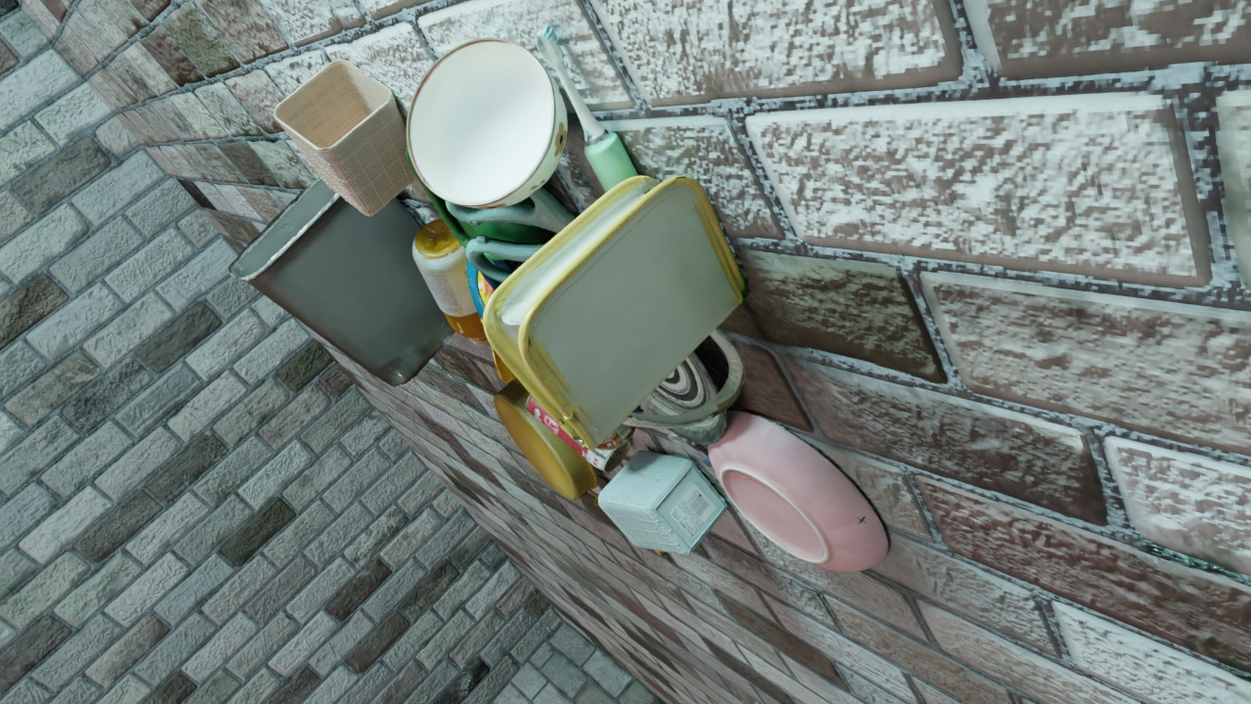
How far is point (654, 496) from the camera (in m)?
0.966
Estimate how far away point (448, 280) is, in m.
0.972
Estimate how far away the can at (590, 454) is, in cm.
110.2
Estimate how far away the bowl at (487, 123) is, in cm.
61.9
